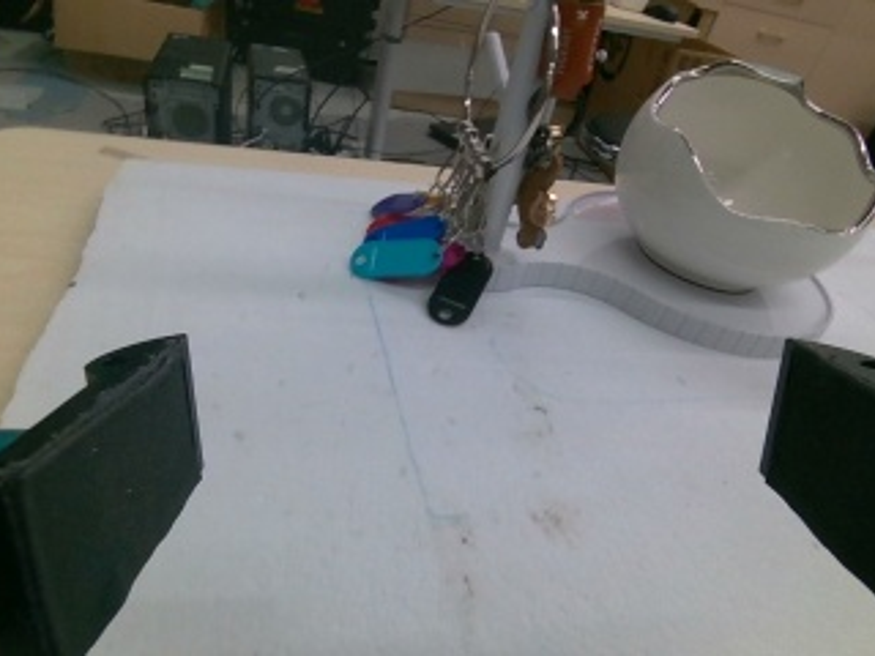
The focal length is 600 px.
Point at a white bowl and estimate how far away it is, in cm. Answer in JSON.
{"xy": [747, 184], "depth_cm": 37.5}
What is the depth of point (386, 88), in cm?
174.9
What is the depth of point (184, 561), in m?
0.170
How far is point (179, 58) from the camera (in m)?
1.433
